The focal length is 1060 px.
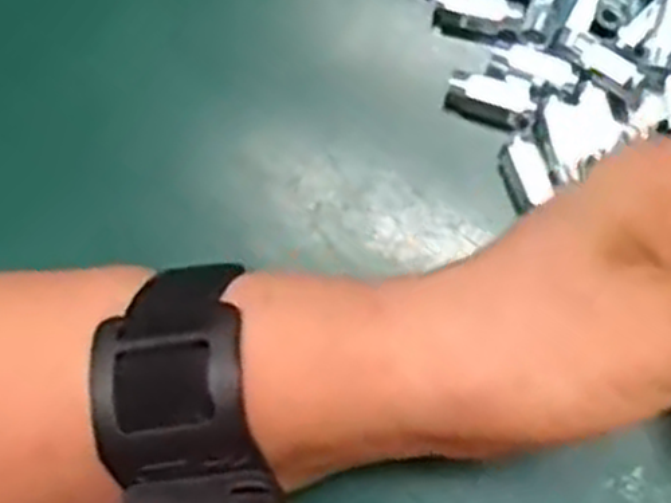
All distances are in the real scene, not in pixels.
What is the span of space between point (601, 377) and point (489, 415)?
2.6 centimetres

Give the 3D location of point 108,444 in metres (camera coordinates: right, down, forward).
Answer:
(-0.051, 0.043, 0.248)

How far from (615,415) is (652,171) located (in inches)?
2.16

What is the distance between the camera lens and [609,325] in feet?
0.73

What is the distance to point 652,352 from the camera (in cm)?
21.9

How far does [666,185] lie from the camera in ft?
0.76

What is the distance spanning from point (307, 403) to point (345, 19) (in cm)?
54.2

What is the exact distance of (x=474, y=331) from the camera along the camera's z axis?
233 millimetres

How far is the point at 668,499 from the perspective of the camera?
0.993ft

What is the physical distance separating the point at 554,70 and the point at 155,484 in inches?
6.44

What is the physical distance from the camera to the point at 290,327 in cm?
24.4

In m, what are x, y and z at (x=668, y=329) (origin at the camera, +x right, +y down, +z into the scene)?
(0.069, 0.016, 0.218)

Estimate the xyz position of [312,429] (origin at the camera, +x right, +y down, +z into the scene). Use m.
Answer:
(-0.005, 0.040, 0.244)

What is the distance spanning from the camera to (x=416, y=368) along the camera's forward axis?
23.5cm

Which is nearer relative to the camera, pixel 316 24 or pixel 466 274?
pixel 466 274

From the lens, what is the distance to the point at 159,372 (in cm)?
24.4

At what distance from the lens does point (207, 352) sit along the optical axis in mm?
244

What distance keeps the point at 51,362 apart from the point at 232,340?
4.1cm
